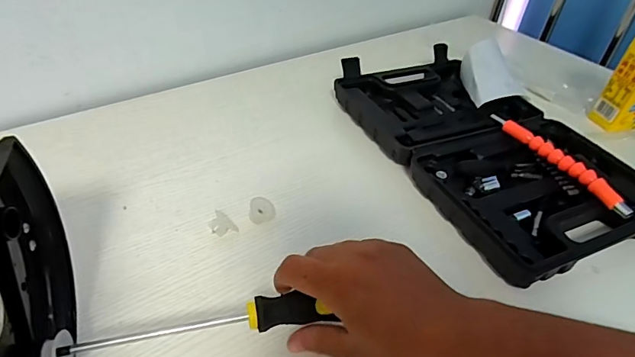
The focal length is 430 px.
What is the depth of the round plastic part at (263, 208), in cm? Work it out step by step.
Edge pixels: (260, 196), (260, 224)
Real span ≈ 2.5 cm
Span in pixels = 224 - 196 = 28 px
Depth = focal length * real span / span in pixels = 430 * 2.5 / 28 = 38.4 cm
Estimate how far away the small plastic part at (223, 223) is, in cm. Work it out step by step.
Edge pixels: (215, 210), (237, 232)
Real span ≈ 2.8 cm
Span in pixels = sqrt((237 - 215)^2 + (232 - 210)^2) = 31 px
Depth = focal length * real span / span in pixels = 430 * 2.8 / 31 = 38.8 cm
